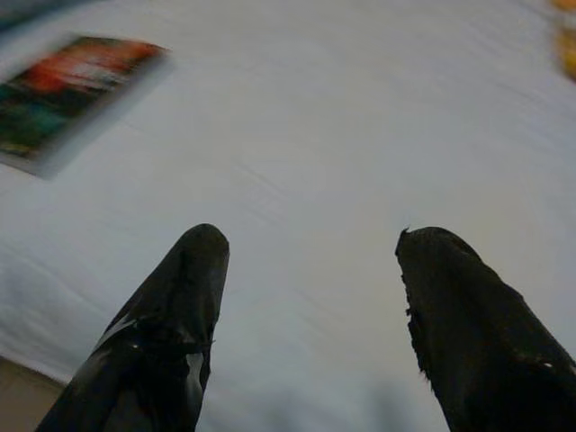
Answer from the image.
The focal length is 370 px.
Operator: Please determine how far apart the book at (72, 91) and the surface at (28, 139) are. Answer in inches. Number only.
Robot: 2.7
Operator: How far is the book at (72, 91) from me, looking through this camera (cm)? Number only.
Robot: 36.0
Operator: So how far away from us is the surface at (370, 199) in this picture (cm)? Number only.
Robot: 30.3
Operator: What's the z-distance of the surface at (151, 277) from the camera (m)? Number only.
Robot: 0.075
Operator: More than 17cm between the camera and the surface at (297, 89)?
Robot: Yes
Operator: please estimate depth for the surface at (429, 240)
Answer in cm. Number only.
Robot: 9.0
